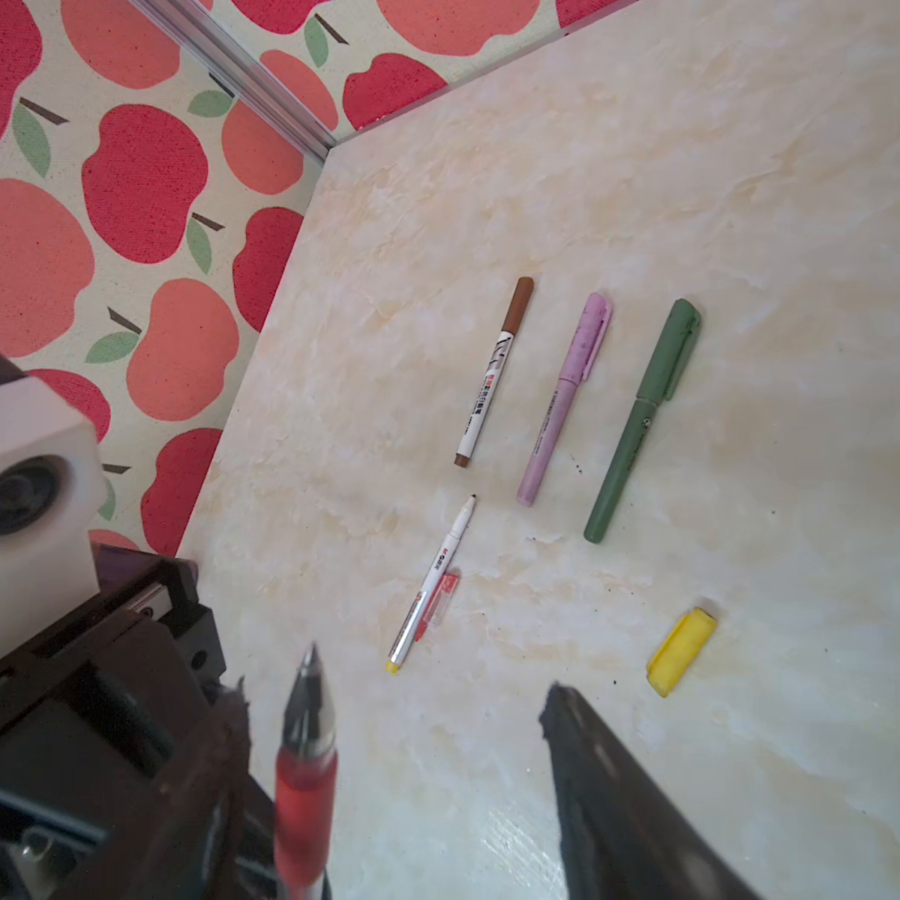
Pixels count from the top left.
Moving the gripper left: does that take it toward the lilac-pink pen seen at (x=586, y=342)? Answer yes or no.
No
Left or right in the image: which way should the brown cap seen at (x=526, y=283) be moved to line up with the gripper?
Left
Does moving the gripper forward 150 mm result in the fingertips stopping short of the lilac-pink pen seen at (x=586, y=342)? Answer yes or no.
Yes
